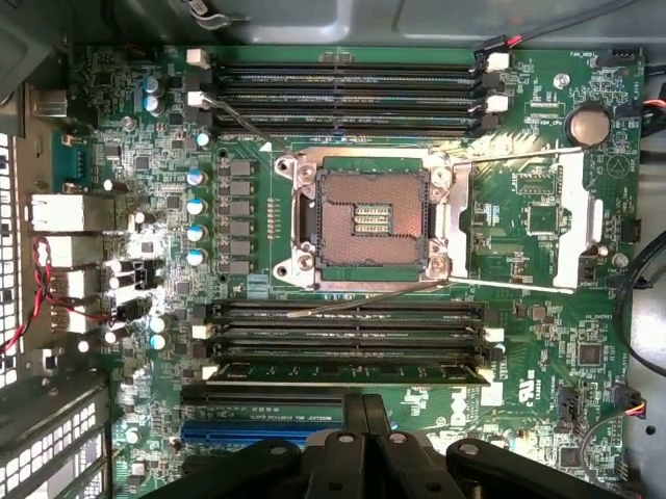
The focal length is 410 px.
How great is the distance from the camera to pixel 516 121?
216mm

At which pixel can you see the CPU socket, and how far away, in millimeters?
(370,214), 218 millimeters

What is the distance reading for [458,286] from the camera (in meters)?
0.220

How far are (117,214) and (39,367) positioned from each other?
8.4cm

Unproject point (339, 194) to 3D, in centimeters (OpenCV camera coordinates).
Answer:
(0.4, -3.1, 21.7)

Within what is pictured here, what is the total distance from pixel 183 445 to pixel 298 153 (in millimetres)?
172

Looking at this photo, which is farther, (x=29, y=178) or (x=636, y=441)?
(x=636, y=441)

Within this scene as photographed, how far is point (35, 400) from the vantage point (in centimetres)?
18.9

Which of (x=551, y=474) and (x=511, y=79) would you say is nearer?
(x=551, y=474)

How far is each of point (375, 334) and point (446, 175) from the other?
0.092 meters

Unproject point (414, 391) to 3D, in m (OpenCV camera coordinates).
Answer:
(0.045, 0.075, 0.224)

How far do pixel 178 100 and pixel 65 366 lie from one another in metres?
0.151

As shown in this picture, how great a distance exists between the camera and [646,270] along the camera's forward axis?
22.8cm

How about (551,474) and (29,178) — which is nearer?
(551,474)

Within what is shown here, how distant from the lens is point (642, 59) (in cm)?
21.2

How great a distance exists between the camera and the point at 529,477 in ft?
0.285

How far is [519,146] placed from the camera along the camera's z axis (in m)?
0.216

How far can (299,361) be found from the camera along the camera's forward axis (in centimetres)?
21.9
